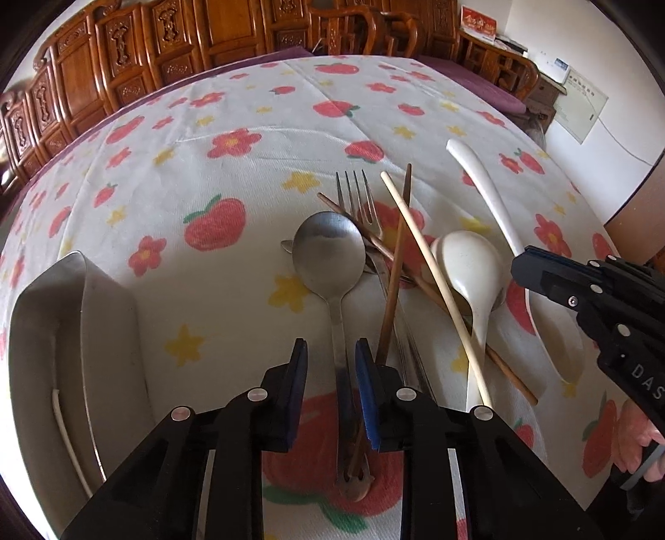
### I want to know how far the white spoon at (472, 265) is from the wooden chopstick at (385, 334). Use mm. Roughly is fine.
66 mm

